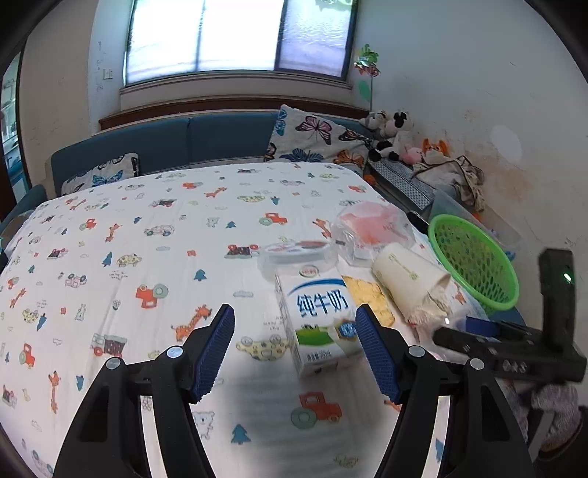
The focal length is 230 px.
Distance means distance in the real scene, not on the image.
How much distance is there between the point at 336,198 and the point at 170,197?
0.34 meters

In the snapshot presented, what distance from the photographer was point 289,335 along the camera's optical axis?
7.88 inches

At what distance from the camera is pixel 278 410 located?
15.7 cm

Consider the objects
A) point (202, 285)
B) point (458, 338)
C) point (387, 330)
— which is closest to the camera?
point (387, 330)

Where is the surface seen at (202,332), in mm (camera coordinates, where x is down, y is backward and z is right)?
(36, -89, -39)

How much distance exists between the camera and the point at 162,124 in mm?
945

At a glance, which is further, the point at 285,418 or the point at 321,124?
the point at 321,124

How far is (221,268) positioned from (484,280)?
1.995ft

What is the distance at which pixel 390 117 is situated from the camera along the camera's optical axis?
1244 mm

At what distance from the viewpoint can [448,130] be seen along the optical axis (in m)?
0.91

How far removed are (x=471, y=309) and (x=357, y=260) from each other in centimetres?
20.1

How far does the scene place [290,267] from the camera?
0.749 feet

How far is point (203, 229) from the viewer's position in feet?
1.07

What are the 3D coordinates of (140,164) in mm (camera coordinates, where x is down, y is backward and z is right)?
(-486, -1007, -870)

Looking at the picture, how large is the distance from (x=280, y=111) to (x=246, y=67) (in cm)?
91.6

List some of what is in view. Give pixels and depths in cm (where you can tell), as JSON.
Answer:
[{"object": "blue sofa", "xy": [206, 143], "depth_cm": 108.2}, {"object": "green basket", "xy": [474, 261], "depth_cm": 45.8}, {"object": "white milk carton", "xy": [319, 320], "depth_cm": 18.6}, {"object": "cartoon-print cloth", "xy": [128, 239], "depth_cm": 29.1}, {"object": "clear flat tub", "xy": [297, 253]}]

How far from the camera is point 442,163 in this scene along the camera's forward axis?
3.044 ft

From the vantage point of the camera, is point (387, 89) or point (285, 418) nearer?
point (285, 418)
